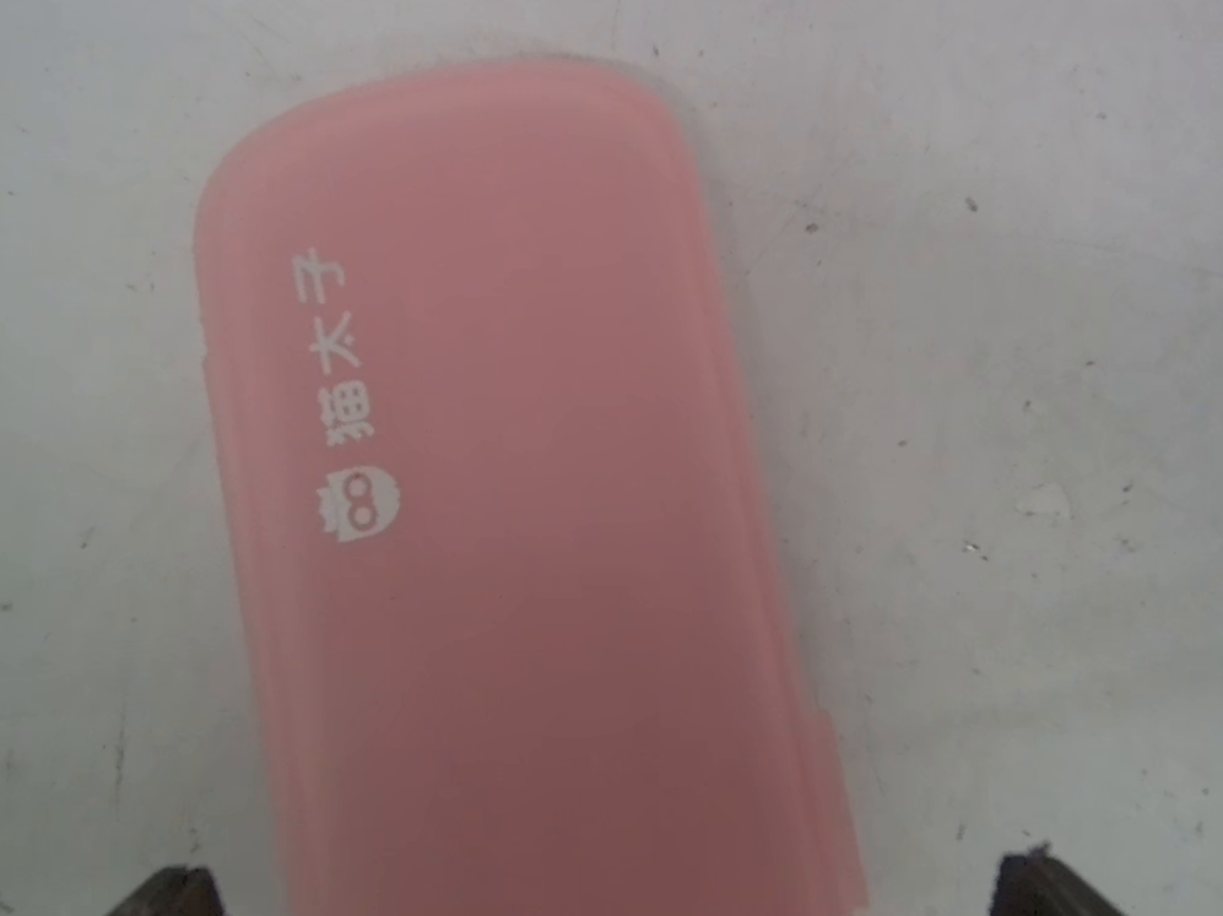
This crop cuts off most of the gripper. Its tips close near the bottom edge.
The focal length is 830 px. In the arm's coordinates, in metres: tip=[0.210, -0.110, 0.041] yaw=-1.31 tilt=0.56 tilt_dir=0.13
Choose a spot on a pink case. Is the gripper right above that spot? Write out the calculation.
Pink case: at (571, 856)
Going straight down, the gripper lands at: (565, 807)
Error right in the image ≈ 0.001 m
Error up in the image ≈ -0.008 m
Image right, in the arm's axes = (cos(yaw), sin(yaw)) = (cos(-1.31), sin(-1.31)) = (0.258, -0.966)
Image up, in the arm's axes = (-sin(yaw), cos(yaw)) = (0.966, 0.258)
Move = error right × image right + error up × image up = 0.001 × (0.258, -0.966) + (-0.008) × (0.966, 0.258) = (-0.007, -0.003) m
Target = tip + move = (0.210, -0.110) + (-0.007, -0.003) = (0.203, -0.113) m
Distance to move = √((-0.007)² + (-0.003)²) = 0.008 m
Lined up (within 0.02 m)? 0.008 < 0.02, so yes
